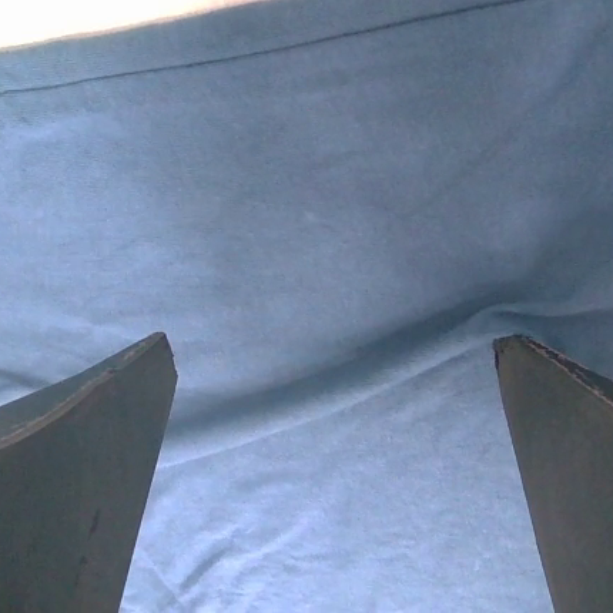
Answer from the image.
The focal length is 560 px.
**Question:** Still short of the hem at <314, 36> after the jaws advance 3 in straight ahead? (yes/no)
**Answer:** no

